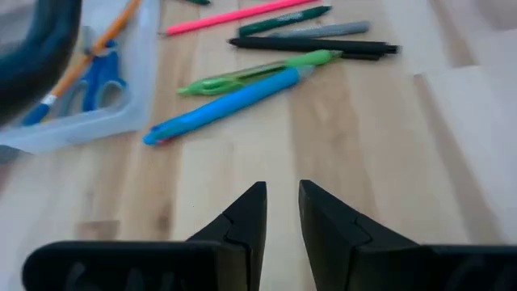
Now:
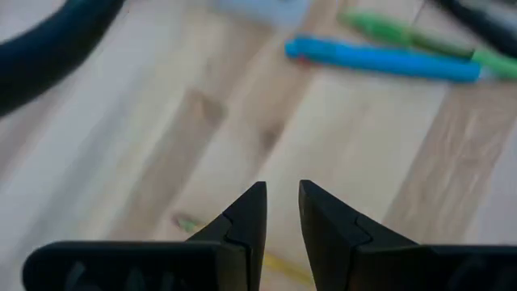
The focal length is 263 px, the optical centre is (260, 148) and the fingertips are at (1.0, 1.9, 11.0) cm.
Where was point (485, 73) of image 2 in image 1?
[303, 71]
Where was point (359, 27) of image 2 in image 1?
[198, 94]
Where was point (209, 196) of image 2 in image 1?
out of view
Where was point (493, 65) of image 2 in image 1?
[302, 62]
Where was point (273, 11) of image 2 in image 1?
[127, 121]
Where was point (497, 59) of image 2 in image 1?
[302, 57]
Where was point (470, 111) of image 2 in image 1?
[314, 101]
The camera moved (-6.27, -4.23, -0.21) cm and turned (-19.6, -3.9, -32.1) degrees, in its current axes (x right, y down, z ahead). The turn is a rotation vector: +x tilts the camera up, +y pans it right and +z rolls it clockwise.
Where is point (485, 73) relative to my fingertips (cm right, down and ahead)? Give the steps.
In image 1: (303, 71)
Lens distortion: small
Without the rotation = (303, 71) rotated by (19.6, 3.9, 32.1) degrees = (397, 10)
Parallax in x = 397 − 485 = -88 px
Pixels from centre = 397 − 260 = 137 px
Depth = (focal length × move right − pixels from centre × move ahead) ÷ parallax = (263 × (-6.27) − 137 × (-0.21)) ÷ (-88) = (-1649.01 − (-28.77)) ÷ (-88) = -1620.24 ÷ (-88) = 18.4 cm
Right of the camera ≈ 16.0 cm
Down from the camera ≈ -5.3 cm
Offset = (right, down, depth) − fingertips = (16.0, -5.3, 18.4) − (1.0, 1.9, 11.0) = (15.0, -7.2, 7.4) cm
Between the fingers? no
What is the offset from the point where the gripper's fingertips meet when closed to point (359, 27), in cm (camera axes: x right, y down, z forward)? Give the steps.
In image 1: (198, 94)
Lens distortion: small
Without the rotation = (198, 94) rotated by (19.6, 3.9, 32.1) degrees = (278, -31)
Parallax in x = 278 − 359 = -81 px
Pixels from centre = 278 − 260 = 18 px
Depth = (focal length × move right − pixels from centre × move ahead) ÷ parallax = (263 × (-6.27) − 18 × (-0.21)) ÷ (-81) = (-1649.01 − (-3.78)) ÷ (-81) = -1645.23 ÷ (-81) = 20.3 cm
Right of the camera ≈ 7.8 cm
Down from the camera ≈ -9.5 cm
Offset = (right, down, depth) − fingertips = (7.8, -9.5, 20.3) − (1.0, 1.9, 11.0) = (6.8, -11.4, 9.3) cm
Between the fingers? no
